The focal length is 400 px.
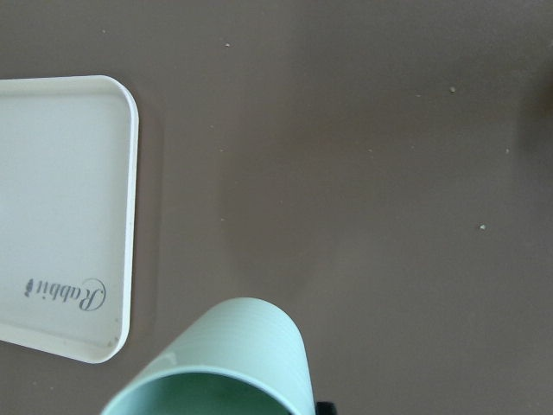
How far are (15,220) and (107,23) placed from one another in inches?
7.34

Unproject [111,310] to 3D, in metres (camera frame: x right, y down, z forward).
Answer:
(-0.131, 0.083, 0.317)

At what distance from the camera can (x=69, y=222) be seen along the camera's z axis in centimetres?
33.0

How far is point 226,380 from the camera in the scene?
0.661 feet

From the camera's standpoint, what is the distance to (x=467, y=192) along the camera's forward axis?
0.764ft

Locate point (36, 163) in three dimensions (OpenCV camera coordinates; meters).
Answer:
(-0.206, -0.036, 0.341)

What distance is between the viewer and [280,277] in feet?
0.890

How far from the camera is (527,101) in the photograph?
22.2cm

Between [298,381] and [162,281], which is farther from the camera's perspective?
[162,281]

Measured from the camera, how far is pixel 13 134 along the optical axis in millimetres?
349

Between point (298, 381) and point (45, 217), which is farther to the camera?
point (45, 217)

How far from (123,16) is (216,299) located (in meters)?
0.228

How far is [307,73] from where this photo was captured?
0.263 m

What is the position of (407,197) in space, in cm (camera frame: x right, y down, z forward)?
(7.9, -0.5, 24.4)

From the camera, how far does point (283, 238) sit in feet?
0.886

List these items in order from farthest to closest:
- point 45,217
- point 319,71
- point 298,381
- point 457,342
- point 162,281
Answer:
point 45,217 → point 162,281 → point 319,71 → point 457,342 → point 298,381

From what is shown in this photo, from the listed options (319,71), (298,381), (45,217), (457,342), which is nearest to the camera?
(298,381)

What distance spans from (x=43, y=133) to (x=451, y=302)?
0.339 m

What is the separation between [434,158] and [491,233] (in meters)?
0.053

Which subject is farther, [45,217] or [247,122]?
[45,217]

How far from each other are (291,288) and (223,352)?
0.145 meters

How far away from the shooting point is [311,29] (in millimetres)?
261

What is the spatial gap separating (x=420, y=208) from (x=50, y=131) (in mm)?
299
